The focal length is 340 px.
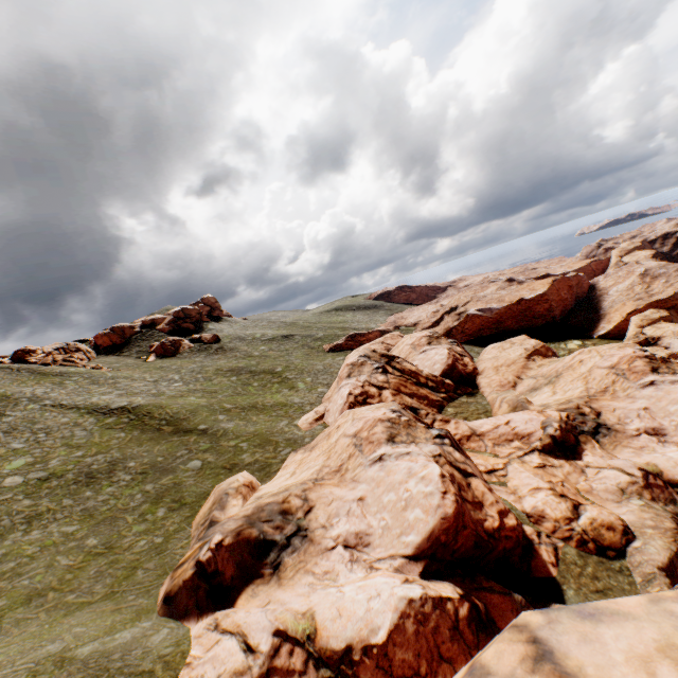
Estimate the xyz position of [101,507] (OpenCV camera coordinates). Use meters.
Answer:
(-17.30, 12.29, 24.66)

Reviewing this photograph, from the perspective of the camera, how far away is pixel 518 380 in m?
42.8

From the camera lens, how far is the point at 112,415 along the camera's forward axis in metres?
37.1

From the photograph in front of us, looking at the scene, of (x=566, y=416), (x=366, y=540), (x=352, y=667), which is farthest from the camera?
(x=566, y=416)

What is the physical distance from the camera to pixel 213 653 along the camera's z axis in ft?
43.4

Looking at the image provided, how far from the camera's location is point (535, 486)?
23.9 metres

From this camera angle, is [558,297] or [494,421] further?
[558,297]

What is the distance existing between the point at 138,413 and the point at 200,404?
21.2ft

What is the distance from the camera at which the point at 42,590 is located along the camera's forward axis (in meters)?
17.7

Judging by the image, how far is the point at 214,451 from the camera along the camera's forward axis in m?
31.6

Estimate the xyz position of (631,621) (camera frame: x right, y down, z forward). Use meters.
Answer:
(2.27, 2.19, 2.63)

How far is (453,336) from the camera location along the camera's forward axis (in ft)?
218

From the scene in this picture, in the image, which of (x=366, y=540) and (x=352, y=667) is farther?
(x=366, y=540)

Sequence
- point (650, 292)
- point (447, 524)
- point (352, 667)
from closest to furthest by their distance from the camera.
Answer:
point (352, 667)
point (447, 524)
point (650, 292)

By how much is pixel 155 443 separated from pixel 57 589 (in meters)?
15.5

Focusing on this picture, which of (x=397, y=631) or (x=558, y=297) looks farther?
(x=558, y=297)

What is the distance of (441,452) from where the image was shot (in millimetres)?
21547

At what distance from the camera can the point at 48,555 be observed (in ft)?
66.2

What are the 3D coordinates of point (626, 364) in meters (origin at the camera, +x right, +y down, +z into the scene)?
(28.32, 2.56, 33.38)

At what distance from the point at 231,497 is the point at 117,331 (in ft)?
209

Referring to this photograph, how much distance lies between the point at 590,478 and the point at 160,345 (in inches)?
2696

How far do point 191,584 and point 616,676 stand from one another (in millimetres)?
19741

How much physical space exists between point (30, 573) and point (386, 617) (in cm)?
1992
